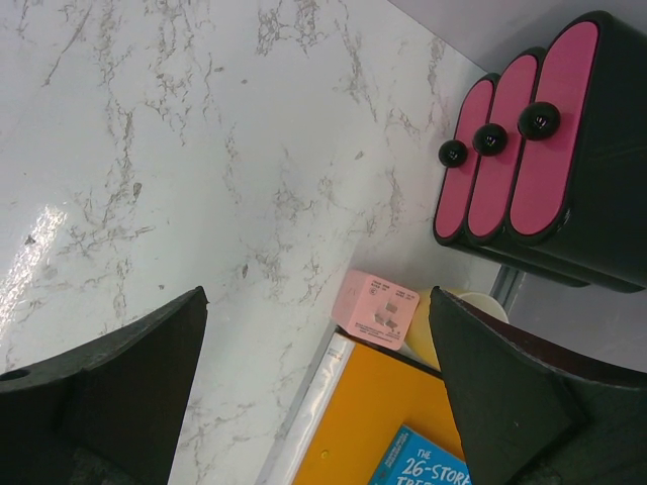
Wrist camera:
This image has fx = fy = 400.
Q: what depth is the pink cube located at (376, 309) at
Report lengths in centimetres. A rough figure will do. Reply in plain English.
A: About 37 cm.
Q: Which sits further from the lens, point (533, 454) or point (561, 35)? Reply in plain English.
A: I think point (561, 35).
Q: what depth is point (331, 15) at
Report lengths in centimetres. A rough figure will do. Reply in plain English.
A: Approximately 43 cm.
Q: Order point (478, 28) and point (66, 170) by distance to the camera: which is closest? Reply in plain English.
A: Point (66, 170) is in front.
